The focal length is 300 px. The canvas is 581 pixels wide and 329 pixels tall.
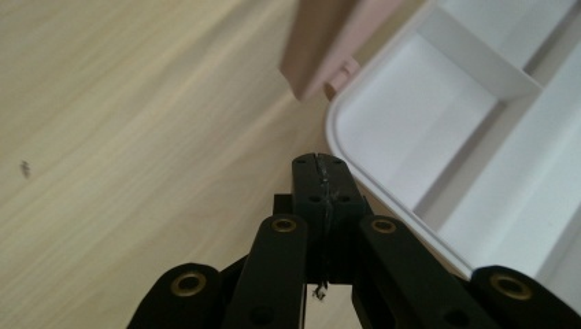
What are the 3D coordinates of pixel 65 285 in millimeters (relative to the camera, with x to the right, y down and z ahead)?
(-179, 96, 234)

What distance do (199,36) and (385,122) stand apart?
0.696 ft

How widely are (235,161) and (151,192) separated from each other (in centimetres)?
7.6

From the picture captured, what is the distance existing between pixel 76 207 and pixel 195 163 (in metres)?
0.103

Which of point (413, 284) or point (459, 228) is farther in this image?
point (459, 228)

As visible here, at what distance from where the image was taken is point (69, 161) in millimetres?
254

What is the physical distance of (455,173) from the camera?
171 mm

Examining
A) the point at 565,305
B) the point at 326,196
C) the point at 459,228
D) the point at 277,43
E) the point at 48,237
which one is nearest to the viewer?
the point at 565,305

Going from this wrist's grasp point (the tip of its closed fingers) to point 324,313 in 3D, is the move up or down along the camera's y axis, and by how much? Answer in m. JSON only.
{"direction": "down", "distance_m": 0.117}

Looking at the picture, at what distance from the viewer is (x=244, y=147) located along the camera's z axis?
0.271 meters

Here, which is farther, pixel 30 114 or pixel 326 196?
pixel 30 114

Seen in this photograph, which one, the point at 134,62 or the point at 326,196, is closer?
the point at 326,196

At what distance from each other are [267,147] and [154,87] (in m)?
0.120

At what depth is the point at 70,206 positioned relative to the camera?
0.808ft

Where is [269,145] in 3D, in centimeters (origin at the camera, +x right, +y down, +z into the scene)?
(-2.0, -1.7, 27.4)

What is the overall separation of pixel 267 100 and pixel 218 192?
3.83 inches

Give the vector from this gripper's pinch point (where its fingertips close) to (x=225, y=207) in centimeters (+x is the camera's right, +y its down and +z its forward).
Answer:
(-6.6, 3.0, 14.5)

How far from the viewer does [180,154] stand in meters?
0.264

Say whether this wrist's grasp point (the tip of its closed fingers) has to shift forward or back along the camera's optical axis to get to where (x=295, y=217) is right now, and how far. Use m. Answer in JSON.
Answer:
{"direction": "back", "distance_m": 0.035}

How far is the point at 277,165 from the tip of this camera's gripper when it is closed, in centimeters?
15.9

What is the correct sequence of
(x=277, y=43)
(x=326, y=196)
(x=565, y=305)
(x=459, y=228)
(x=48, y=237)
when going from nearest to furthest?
(x=565, y=305), (x=326, y=196), (x=459, y=228), (x=48, y=237), (x=277, y=43)

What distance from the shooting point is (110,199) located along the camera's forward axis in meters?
0.250

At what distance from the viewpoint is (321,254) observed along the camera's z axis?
0.084 meters

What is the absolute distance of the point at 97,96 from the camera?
0.268 metres

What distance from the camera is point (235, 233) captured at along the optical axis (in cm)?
25.5

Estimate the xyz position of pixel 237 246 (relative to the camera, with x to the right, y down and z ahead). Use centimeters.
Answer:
(-4.5, 6.9, 25.3)

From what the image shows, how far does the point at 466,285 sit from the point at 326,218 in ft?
0.116
